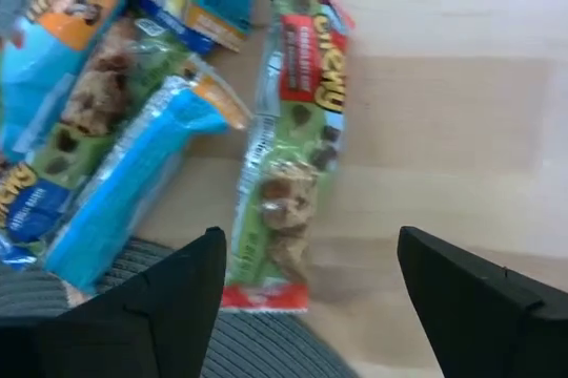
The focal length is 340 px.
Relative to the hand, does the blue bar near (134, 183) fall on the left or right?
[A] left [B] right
[A] left
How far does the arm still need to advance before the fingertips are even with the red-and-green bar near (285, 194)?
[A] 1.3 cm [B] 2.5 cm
[B] 2.5 cm
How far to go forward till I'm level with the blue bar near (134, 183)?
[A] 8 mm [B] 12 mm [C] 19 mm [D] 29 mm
[D] 29 mm
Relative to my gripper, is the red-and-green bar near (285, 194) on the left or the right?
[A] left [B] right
[A] left
